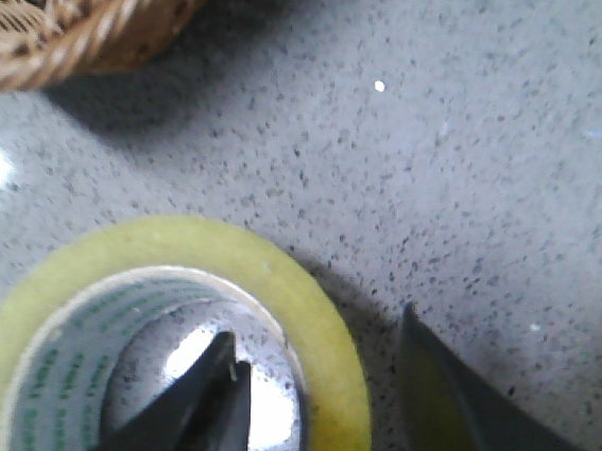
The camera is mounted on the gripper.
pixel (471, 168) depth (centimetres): 19.0
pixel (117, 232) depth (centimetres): 14.7
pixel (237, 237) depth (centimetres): 14.3
